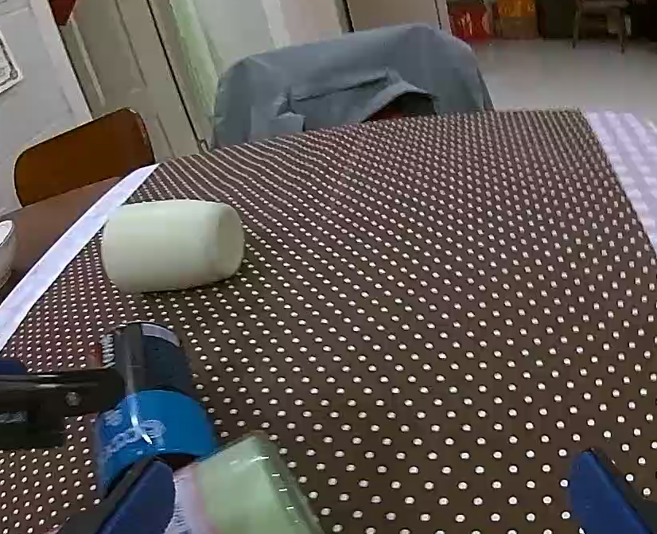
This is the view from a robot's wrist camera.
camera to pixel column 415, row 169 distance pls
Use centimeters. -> 48.5 cm.
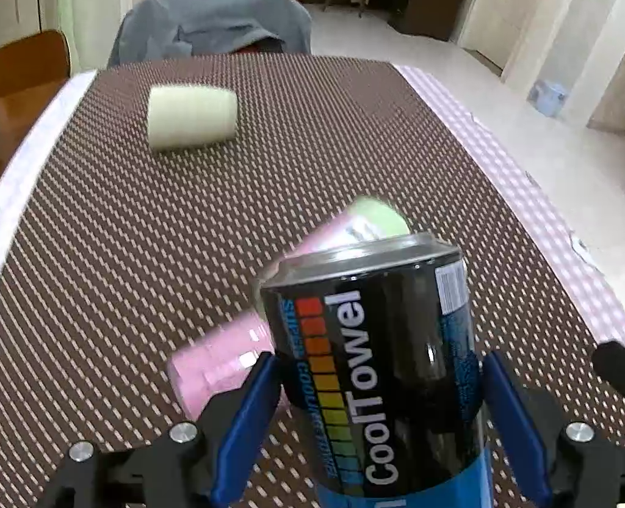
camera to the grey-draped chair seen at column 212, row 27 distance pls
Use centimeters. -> 79.1 cm.
